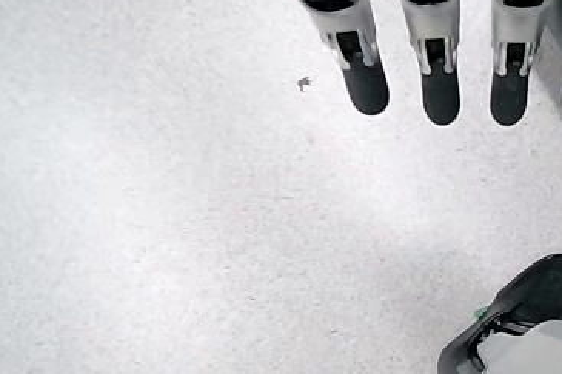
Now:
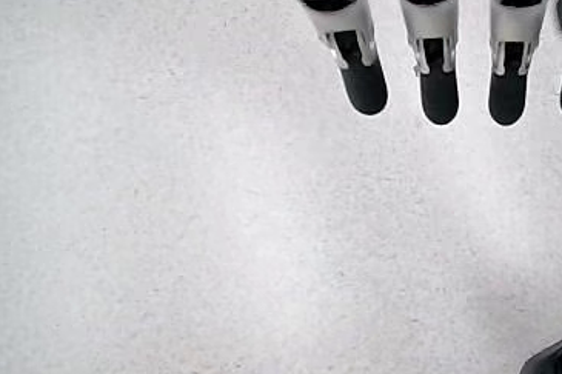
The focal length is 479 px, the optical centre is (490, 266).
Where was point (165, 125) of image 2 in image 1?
[15, 161]
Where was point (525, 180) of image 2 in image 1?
[420, 189]
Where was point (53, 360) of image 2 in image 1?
out of view
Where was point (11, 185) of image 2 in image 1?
out of view
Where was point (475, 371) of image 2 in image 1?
[397, 369]
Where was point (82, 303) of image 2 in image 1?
out of view
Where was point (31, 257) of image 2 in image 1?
out of view
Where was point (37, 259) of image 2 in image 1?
out of view
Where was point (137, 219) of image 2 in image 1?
[0, 268]
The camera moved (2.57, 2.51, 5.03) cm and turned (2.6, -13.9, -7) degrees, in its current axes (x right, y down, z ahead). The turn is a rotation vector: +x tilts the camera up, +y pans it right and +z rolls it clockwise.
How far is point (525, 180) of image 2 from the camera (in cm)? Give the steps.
Same point in image 1: (420, 189)
Lens distortion: small
Corrected for the turn = (420, 189) rotated by (-2.6, 13.9, 7) degrees = (545, 211)
Parallax in y = 211 − 180 = 31 px
Pixels from centre = 211 − 266 = -55 px
Depth = (focal length × move down − pixels from centre × move ahead) ÷ parallax = (479 × 2.51 − (-55) × 5.03) ÷ 31 = (1202.29 − (-276.65)) ÷ 31 = 1478.94 ÷ 31 = 47.7 cm
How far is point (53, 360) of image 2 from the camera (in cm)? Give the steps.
Same point in image 1: out of view, so can't triangulate
Depth ≈ 47.8 cm
